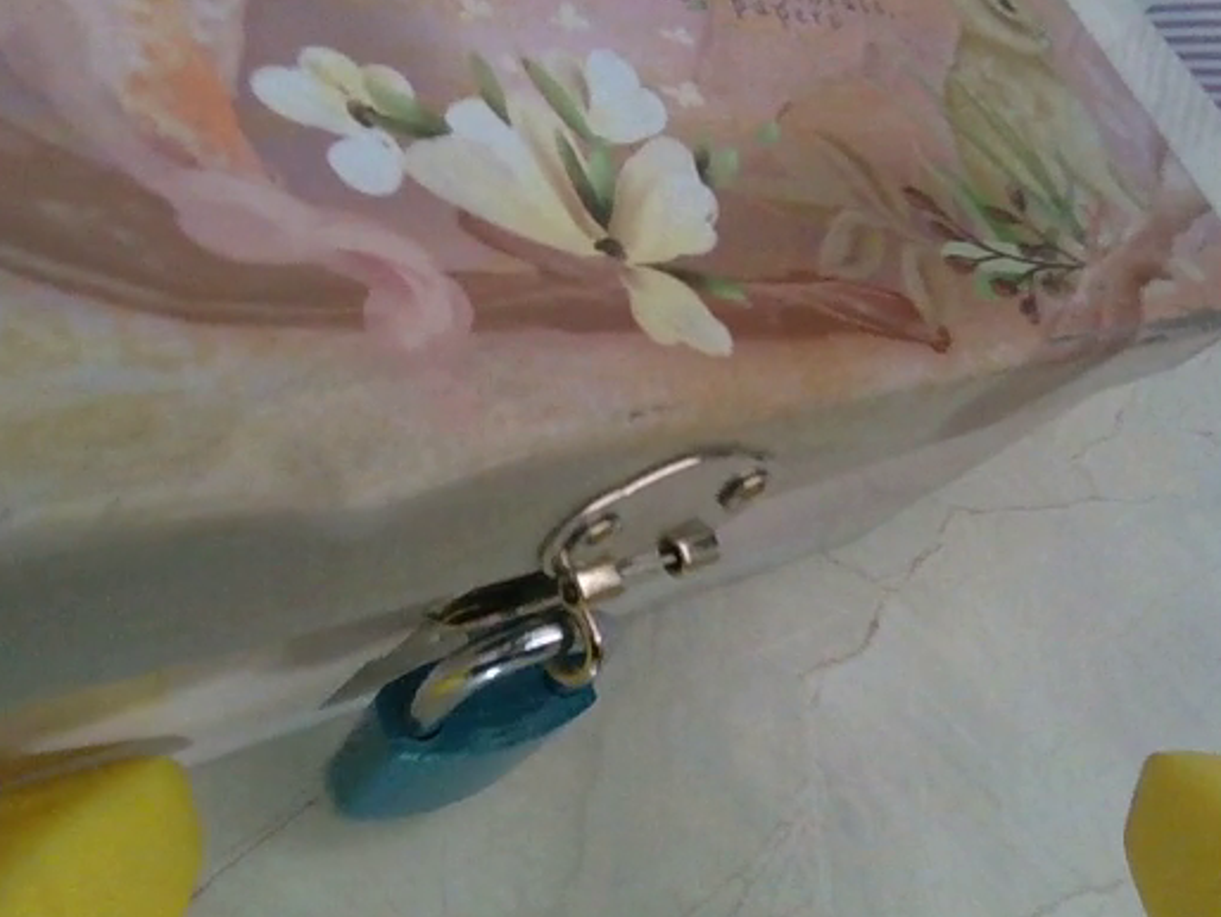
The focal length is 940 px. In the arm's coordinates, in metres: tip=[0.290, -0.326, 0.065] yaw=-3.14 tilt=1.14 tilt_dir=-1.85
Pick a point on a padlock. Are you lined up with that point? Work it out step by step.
Padlock: at (466, 713)
Spot straight below the gripper: (484, 886)
Offset right in the picture ≈ -0.018 m
Offset up in the picture ≈ 0.009 m
Picture right, in the arm's axes = (cos(yaw), sin(yaw)) = (cos(-3.14), sin(-3.14)) = (-1.000, -0.002)
Picture up, in the arm's axes = (-sin(yaw), cos(yaw)) = (0.002, -1.000)
Move = offset right * picture right + offset up * picture up = -0.018 * (-1.000, -0.002) + 0.009 * (0.002, -1.000) = (0.018, -0.009) m
New position = tip + move = (0.290, -0.326) + (0.018, -0.009) = (0.308, -0.335) m
Distance to move = sqrt(0.018^2 + (-0.009)^2) = 0.02012 m
Lined up (within 0.02 m)? 0.02012 >= 0.02, so no
